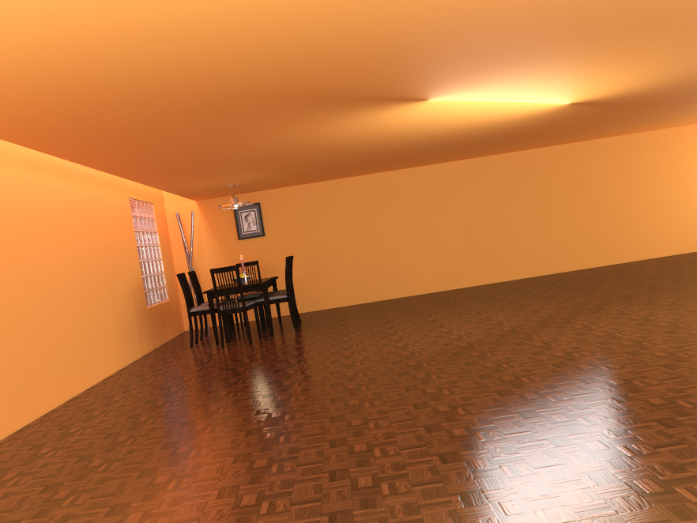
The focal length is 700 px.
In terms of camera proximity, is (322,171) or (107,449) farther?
(322,171)

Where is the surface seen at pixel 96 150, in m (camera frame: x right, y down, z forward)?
(-1.67, -0.74, 4.64)

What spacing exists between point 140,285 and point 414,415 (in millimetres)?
5069

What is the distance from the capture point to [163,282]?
875 cm

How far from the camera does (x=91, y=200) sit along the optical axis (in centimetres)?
648

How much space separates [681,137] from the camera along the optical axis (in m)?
9.55

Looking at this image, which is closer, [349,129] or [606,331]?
[606,331]

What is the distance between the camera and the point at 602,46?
12.8 feet

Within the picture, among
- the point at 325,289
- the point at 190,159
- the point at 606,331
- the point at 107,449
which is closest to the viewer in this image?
the point at 107,449

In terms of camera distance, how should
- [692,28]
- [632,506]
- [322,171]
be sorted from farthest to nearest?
1. [322,171]
2. [692,28]
3. [632,506]

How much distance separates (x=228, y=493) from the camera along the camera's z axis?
261cm

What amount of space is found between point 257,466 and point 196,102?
193 centimetres

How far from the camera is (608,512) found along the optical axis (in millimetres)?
1969

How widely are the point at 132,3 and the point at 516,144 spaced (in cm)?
697

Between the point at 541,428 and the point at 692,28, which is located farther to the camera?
the point at 692,28

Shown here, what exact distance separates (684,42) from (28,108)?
143 inches

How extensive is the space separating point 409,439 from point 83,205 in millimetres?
4403

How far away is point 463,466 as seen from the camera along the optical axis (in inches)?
99.1

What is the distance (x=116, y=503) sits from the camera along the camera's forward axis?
268 cm

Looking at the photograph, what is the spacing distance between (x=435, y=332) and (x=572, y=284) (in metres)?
2.80

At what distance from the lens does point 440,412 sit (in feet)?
10.8

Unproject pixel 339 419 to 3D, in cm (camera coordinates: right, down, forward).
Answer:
(-4, 78, 345)

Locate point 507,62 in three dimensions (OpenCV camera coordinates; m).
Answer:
(0.89, -1.11, 3.94)
